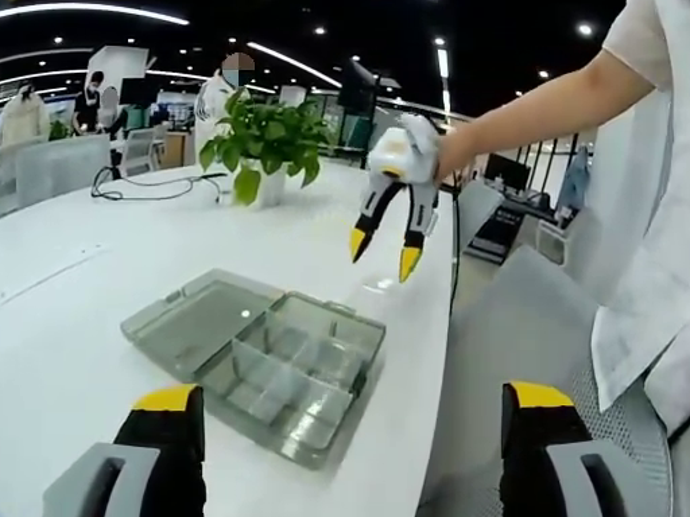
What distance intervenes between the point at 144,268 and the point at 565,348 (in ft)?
1.759

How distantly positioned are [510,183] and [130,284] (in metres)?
3.523

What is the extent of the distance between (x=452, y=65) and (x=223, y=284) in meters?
5.104

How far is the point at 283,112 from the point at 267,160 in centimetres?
13.0

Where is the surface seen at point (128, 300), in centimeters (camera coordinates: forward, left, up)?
(28.7, 28.1, -5.4)

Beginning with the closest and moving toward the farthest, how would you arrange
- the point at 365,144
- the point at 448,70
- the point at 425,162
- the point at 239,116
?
the point at 425,162
the point at 239,116
the point at 365,144
the point at 448,70

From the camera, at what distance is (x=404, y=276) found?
1.151 feet

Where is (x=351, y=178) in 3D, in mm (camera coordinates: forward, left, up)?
(1402, -30, 407)

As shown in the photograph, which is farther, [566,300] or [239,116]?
[239,116]

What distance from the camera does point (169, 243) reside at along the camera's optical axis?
446mm

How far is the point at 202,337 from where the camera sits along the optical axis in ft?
0.792

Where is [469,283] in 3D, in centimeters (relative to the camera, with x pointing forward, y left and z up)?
(219.0, -103.3, -20.4)

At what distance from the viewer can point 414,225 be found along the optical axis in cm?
34.5

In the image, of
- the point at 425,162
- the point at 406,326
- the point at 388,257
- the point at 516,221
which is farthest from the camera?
the point at 516,221

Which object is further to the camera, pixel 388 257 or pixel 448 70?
pixel 448 70

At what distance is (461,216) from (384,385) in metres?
1.209

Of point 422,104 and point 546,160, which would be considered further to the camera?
point 422,104

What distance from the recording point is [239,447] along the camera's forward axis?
0.567 feet

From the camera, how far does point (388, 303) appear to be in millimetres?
409

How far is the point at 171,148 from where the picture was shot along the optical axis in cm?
371.5

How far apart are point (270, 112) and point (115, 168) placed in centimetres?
230.4

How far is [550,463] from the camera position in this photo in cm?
4.5

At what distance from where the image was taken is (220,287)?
326 mm
